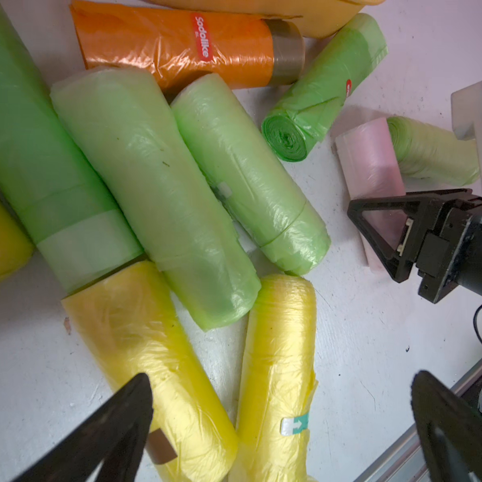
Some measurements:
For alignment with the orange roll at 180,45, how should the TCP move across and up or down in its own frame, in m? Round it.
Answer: left by 0.06 m; up by 0.11 m
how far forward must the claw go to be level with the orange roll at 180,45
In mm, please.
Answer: 131 mm
